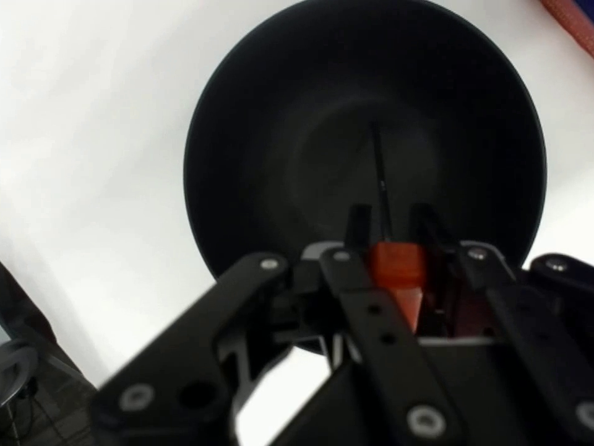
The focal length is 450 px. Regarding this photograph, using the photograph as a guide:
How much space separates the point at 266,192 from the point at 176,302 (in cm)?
11.3

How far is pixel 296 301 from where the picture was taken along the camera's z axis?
0.392 feet

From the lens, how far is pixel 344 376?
0.277 ft

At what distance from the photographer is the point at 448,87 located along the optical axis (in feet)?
0.749

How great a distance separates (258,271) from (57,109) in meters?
0.293

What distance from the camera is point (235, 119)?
0.254 meters

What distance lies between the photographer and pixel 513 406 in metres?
0.076

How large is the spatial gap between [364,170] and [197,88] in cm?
12.4

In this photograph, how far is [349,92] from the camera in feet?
0.847

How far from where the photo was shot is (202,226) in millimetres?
249

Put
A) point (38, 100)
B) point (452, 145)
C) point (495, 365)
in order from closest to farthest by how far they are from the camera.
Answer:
point (495, 365)
point (452, 145)
point (38, 100)

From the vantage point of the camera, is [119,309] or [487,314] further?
[119,309]

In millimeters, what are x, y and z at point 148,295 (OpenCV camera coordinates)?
(-107, 53, 336)

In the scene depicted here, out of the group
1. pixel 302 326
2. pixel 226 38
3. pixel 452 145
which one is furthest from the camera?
pixel 226 38

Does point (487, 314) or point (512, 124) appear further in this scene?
point (512, 124)

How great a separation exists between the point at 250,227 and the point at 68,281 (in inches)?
6.94

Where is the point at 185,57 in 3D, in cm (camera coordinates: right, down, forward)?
(-7.2, -10.8, 30.2)

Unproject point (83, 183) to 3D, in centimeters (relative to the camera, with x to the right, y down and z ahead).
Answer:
(-15.6, -2.9, 34.2)

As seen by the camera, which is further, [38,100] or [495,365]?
[38,100]

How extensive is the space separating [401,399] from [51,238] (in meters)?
0.353

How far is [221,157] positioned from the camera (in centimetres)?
25.8

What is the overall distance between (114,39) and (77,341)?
0.745ft

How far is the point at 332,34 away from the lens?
23.1cm
